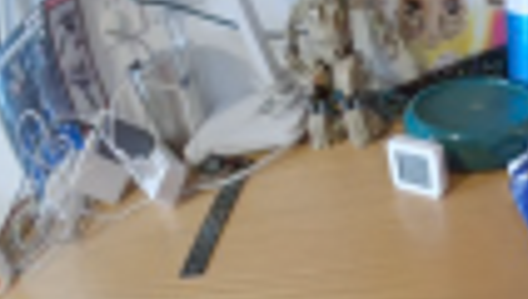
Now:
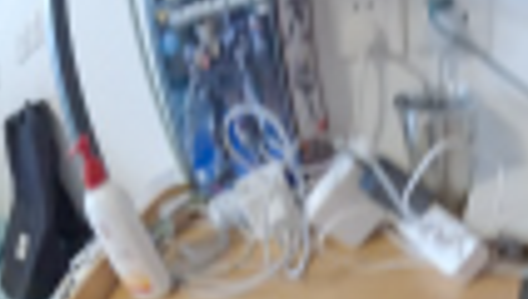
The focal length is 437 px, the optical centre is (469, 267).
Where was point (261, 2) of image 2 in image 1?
[40, 29]
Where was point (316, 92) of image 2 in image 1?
[94, 84]
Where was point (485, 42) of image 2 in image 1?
out of view
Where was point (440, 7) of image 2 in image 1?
out of view
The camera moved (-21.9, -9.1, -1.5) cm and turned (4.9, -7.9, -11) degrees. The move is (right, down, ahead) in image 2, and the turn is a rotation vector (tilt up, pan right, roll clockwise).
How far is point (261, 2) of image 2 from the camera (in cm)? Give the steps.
Match in image 1: (40, 29)
Lens distortion: too large to triangulate
Estimated depth ≈ 34.9 cm
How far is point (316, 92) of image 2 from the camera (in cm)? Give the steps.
Match in image 1: (94, 84)
Lens distortion: too large to triangulate
Estimated depth ≈ 47.9 cm
